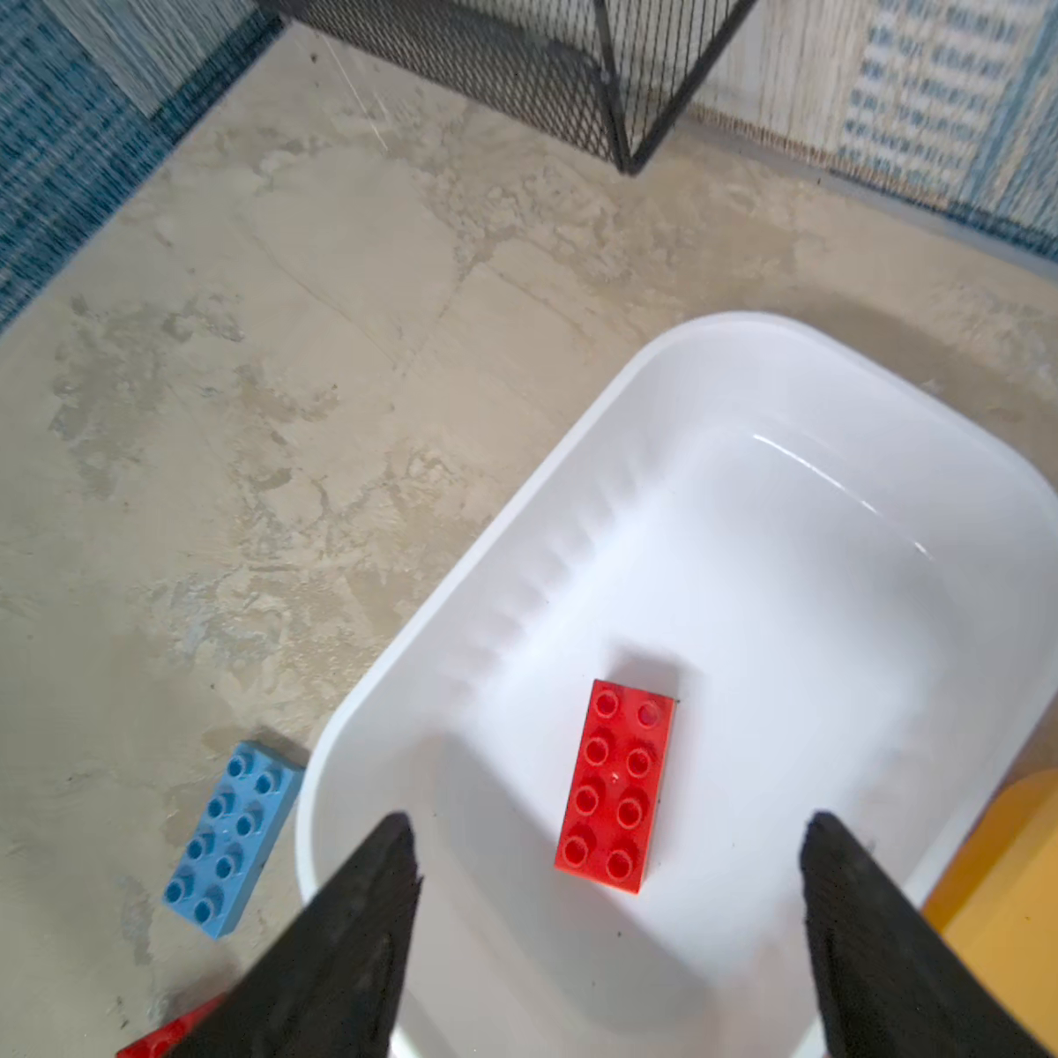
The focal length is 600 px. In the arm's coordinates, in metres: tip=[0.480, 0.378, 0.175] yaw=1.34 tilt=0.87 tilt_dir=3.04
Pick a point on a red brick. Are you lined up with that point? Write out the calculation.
Red brick: pixel (613, 786)
Going straight down, the gripper lands at: (663, 814)
Gap right in the image ≈ -0.016 m
Gap up in the image ≈ 0.010 m
Image right, in the arm's axes = (cos(yaw), sin(yaw)) = (cos(1.34), sin(1.34)) = (0.229, 0.973)
Image up, in the arm's axes = (-sin(yaw), cos(yaw)) = (-0.973, 0.229)
Move = gap right * image right + gap up * image up = -0.016 * (0.229, 0.973) + 0.010 * (-0.973, 0.229) = (-0.013, -0.013) m
Goal = tip + move = (0.480, 0.378) + (-0.013, -0.013) = (0.467, 0.365) m
Length of the move = sqrt((-0.013)^2 + (-0.013)^2) = 0.018 m
Lined up (within 0.02 m)? 0.018 < 0.02, so yes
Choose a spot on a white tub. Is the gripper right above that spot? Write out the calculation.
White tub: pixel (827, 549)
Going straight down, the gripper lands at: (663, 814)
Gap right in the image ≈ 0.074 m
Gap up in the image ≈ 0.093 m
Image right, in the arm's axes = (cos(yaw), sin(yaw)) = (cos(1.34), sin(1.34)) = (0.229, 0.973)
Image up, in the arm's axes = (-sin(yaw), cos(yaw)) = (-0.973, 0.229)
Move = gap right * image right + gap up * image up = 0.074 * (0.229, 0.973) + 0.093 * (-0.973, 0.229) = (-0.074, 0.093) m
Goal = tip + move = (0.480, 0.378) + (-0.074, 0.093) = (0.406, 0.471) m
Length of the move = sqrt((-0.074)^2 + 0.093^2) = 0.119 m
Lined up (within 0.02 m)? 0.119 >= 0.02, so no
